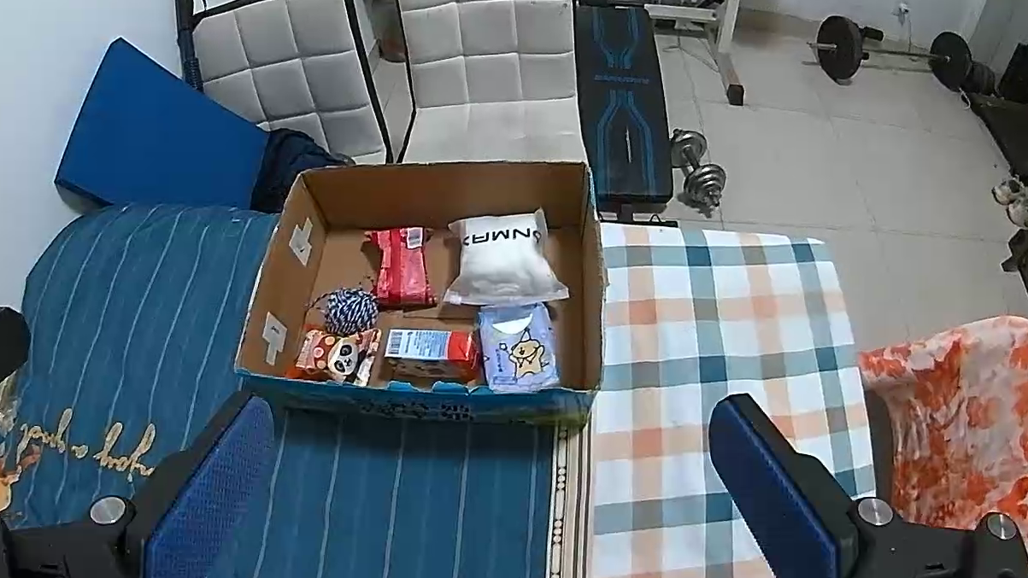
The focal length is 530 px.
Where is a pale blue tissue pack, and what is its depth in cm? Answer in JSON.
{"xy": [519, 348], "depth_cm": 50.9}
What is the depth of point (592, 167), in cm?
149.1
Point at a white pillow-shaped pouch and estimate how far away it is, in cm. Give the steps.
Position in the image: (505, 265)
Edges: (498, 216), (507, 306)
Apparent size = sqrt((507 - 498)**2 + (306 - 216)**2) = 90 px
Real size ~ 9.7 cm
Depth = focal length * real size / apparent size = 530 * 9.7 / 90 = 57.1 cm
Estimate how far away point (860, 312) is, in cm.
126.5
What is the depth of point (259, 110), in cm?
108.3
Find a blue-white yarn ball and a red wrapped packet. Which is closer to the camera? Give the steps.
Blue-white yarn ball: pixel (349, 308), depth ~ 52.4 cm
Red wrapped packet: pixel (401, 268), depth ~ 57.8 cm
Depths: 52.4 < 57.8
Closer to the camera: blue-white yarn ball
